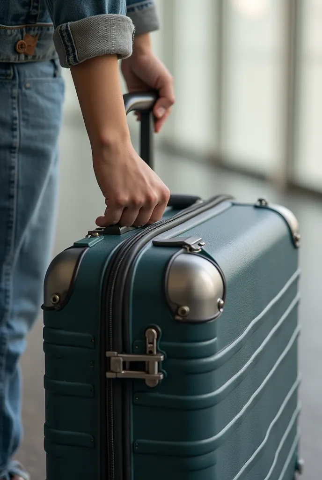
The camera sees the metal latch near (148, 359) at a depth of 1.468m.
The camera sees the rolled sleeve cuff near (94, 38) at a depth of 1.487m.
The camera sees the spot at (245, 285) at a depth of 1.629m.
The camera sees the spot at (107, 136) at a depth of 1.508m.
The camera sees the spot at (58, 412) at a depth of 1.530m.
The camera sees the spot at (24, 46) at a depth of 1.711m.
